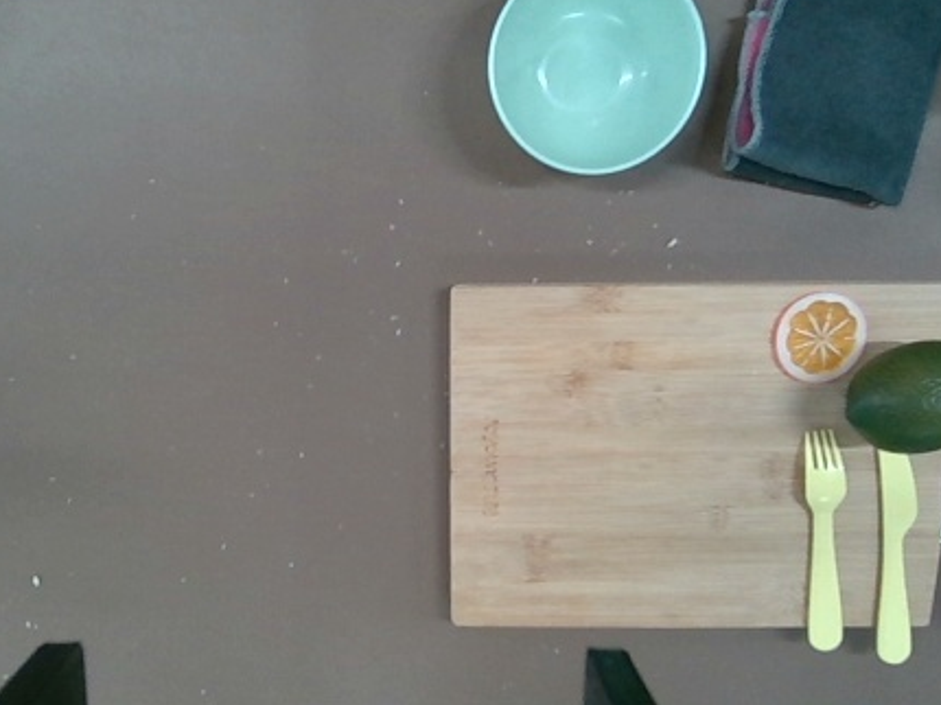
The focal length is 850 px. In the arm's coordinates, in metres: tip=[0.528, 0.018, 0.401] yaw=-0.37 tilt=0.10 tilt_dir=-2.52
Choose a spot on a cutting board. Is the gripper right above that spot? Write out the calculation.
Cutting board: pixel (629, 421)
Spot straight below the gripper: (409, 329)
Gap right in the image ≈ 0.143 m
Gap up in the image ≈ -0.059 m
Image right, in the arm's axes = (cos(yaw), sin(yaw)) = (cos(-0.37), sin(-0.37)) = (0.932, -0.362)
Image up, in the arm's axes = (-sin(yaw), cos(yaw)) = (0.362, 0.932)
Move = gap right × image right + gap up × image up = 0.143 × (0.932, -0.362) + (-0.059) × (0.362, 0.932) = (0.112, -0.107) m
Goal = tip + move = (0.528, 0.018) + (0.112, -0.107) = (0.640, -0.089) m
Distance to move = √(0.112² + (-0.107)²) = 0.155 m
Lined up (within 0.02 m)? 0.155 ≥ 0.02, so no
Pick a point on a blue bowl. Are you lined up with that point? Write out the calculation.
Blue bowl: pixel (596, 62)
Spot straight below the gripper: (409, 329)
Gap right in the image ≈ 0.115 m
Gap up in the image ≈ 0.164 m
Image right, in the arm's axes = (cos(yaw), sin(yaw)) = (cos(-0.37), sin(-0.37)) = (0.932, -0.362)
Image up, in the arm's axes = (-sin(yaw), cos(yaw)) = (0.362, 0.932)
Move = gap right × image right + gap up × image up = 0.115 × (0.932, -0.362) + 0.164 × (0.362, 0.932) = (0.167, 0.111) m
Goal = tip + move = (0.528, 0.018) + (0.167, 0.111) = (0.695, 0.129) m
Distance to move = √(0.167² + 0.111²) = 0.201 m
Lined up (within 0.02 m)? 0.201 ≥ 0.02, so no
